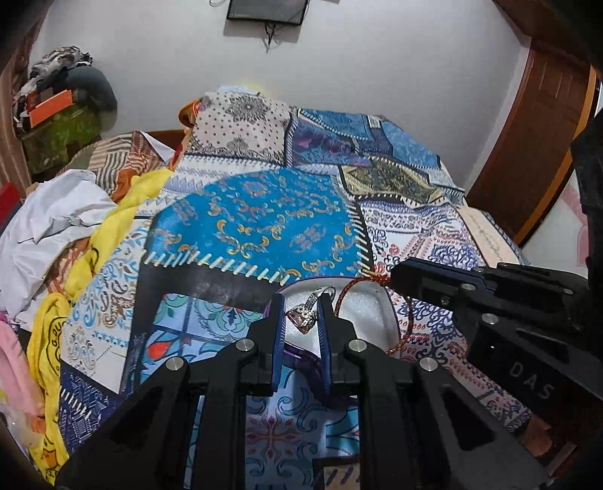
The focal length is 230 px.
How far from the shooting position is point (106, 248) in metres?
0.231

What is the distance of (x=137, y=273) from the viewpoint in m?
0.167

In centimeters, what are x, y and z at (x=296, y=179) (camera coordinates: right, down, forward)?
(-1.0, -10.1, 35.9)

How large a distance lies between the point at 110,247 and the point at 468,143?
234.1cm

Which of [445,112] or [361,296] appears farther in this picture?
[445,112]

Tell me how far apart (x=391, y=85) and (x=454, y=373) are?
63.16 inches

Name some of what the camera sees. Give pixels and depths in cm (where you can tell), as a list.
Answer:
- pink square stone (306, 312)
- white padded jewelry tray (371, 305): 17.2 cm
- red braided cord bracelet (407, 324)
- blue patchwork bedspread (264, 211): 25.3 cm
- wooden door (527, 132)

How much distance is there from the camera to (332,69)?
3.545 ft

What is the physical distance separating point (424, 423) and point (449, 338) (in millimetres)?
131

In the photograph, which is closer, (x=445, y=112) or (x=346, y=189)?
(x=346, y=189)

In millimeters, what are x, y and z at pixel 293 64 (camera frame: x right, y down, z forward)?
(-50, -1022, 1034)

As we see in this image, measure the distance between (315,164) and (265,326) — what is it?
1.257 feet

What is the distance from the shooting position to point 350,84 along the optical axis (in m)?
1.163

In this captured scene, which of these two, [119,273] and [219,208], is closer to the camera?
[119,273]

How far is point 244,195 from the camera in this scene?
0.254m

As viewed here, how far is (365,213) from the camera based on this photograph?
0.936 feet

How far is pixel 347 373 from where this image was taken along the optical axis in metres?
0.068

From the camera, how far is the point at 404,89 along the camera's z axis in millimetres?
1194
